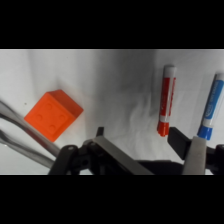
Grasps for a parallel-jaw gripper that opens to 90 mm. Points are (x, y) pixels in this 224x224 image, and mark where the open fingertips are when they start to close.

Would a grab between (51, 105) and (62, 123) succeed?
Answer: No

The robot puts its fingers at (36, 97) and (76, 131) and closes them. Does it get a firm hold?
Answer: Yes

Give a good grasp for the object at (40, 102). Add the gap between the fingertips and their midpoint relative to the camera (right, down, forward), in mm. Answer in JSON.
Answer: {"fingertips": [[39, 97], [75, 128]], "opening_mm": 79, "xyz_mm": [-95, 0, 211]}

